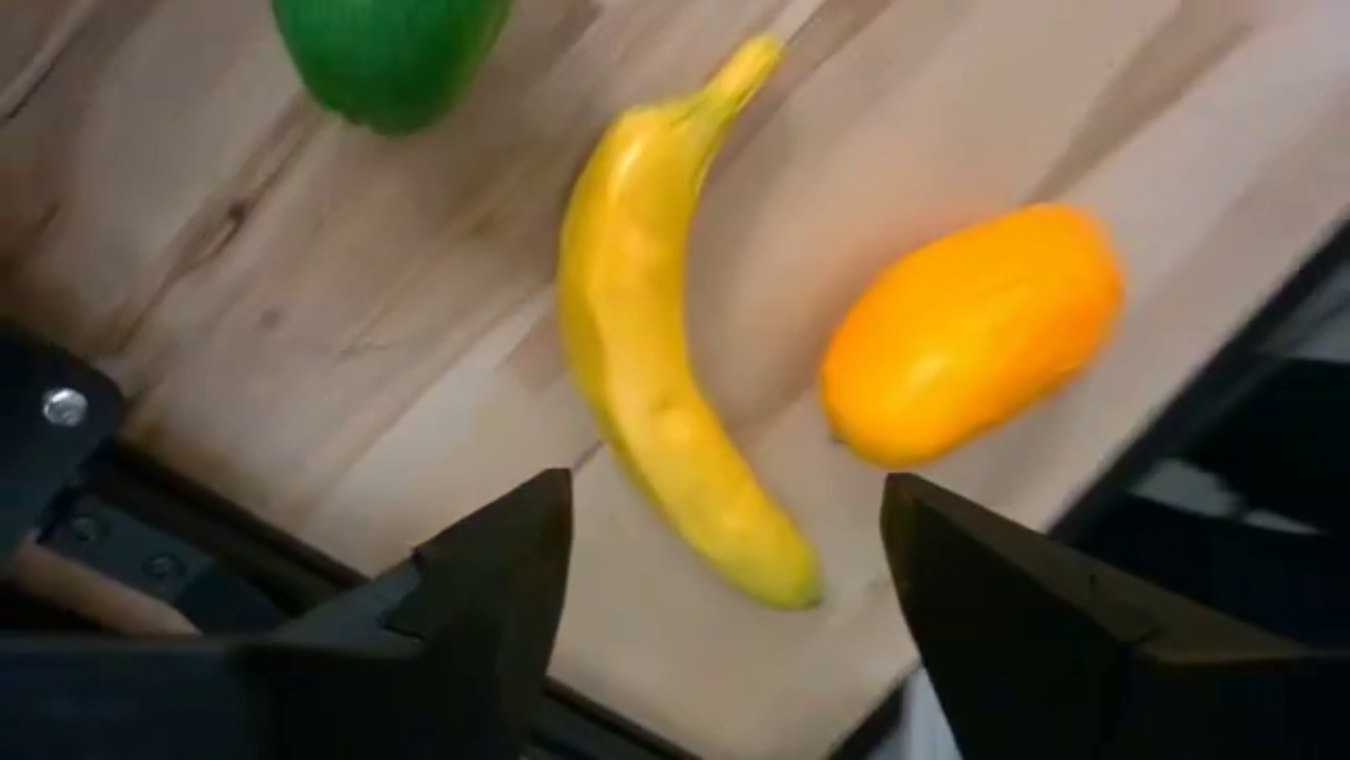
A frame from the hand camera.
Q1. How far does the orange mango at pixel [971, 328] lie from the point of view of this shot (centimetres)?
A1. That's 20.0 centimetres.

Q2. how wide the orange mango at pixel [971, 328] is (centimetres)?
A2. Best guess: 6.0 centimetres.

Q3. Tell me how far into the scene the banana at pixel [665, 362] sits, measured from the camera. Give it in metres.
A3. It's 0.199 metres away.

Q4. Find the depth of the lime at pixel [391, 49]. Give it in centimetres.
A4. It's roughly 14.9 centimetres from the lens.

